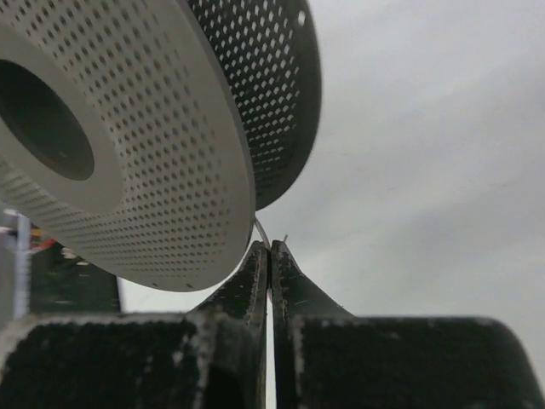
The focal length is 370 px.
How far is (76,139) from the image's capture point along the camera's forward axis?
0.512 ft

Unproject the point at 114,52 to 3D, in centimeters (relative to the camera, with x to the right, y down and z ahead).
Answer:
(-4.6, -4.5, 10.7)

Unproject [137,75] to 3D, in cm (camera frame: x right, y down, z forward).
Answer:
(-4.1, -3.9, 11.0)

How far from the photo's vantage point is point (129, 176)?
0.14 m

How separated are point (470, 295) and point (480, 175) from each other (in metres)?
0.13

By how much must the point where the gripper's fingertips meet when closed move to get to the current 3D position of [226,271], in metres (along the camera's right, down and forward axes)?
(-0.020, 0.011, 0.011)

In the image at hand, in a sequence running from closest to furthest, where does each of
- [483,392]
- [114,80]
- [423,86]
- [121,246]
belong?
[483,392] < [114,80] < [121,246] < [423,86]

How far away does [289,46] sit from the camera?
14.9 centimetres

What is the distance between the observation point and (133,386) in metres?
0.03

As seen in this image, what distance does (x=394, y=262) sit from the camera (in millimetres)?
362

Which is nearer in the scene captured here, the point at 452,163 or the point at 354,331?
the point at 354,331

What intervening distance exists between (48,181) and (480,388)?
7.59 inches

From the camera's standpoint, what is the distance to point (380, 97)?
0.47 m

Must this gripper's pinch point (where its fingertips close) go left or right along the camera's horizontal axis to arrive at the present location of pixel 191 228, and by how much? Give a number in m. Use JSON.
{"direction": "left", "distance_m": 0.032}

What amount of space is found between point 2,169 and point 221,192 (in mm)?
135

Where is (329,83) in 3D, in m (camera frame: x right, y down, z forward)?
(0.078, -0.164, 0.499)

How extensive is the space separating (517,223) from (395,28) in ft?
1.06

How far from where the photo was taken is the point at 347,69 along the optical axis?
50.4 cm

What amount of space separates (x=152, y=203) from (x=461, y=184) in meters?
0.34

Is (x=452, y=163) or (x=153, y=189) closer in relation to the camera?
(x=153, y=189)

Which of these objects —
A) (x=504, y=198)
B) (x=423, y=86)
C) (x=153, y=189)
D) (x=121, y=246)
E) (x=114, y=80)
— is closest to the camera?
(x=114, y=80)

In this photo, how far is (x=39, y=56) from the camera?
4.80 inches

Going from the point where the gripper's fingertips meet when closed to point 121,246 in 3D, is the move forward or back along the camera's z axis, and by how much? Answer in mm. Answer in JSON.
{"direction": "forward", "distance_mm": 32}

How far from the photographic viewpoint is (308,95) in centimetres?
16.2

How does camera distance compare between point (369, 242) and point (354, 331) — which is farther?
point (369, 242)

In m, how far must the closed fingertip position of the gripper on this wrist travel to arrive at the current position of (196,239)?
0.03

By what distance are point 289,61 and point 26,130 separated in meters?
0.12
